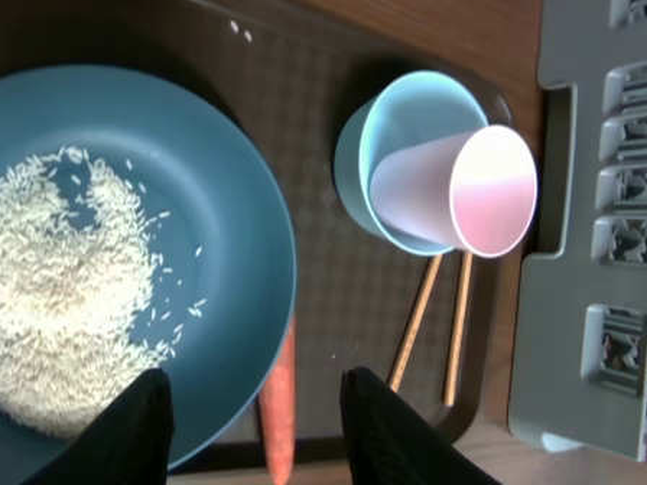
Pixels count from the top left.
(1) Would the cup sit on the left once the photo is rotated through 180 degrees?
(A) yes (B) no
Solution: A
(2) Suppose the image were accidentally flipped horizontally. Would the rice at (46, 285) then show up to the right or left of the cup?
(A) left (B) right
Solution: B
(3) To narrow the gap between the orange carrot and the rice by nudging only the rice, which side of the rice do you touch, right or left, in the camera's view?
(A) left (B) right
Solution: A
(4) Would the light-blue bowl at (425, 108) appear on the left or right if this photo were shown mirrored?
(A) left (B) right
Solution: A
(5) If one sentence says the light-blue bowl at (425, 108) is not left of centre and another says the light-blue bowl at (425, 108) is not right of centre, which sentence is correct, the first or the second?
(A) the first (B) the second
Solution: A
